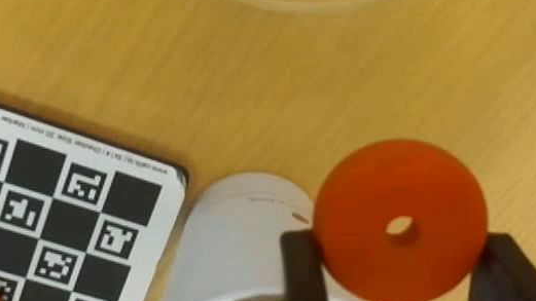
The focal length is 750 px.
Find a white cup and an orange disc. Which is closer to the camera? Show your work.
White cup: pixel (252, 207), depth ≈ 28.2 cm
Orange disc: pixel (398, 203), depth ≈ 15.9 cm
Comparison: 15.9 < 28.2
Closer to the camera: orange disc
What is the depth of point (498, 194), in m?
0.332
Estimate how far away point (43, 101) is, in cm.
29.6
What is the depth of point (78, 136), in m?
0.296
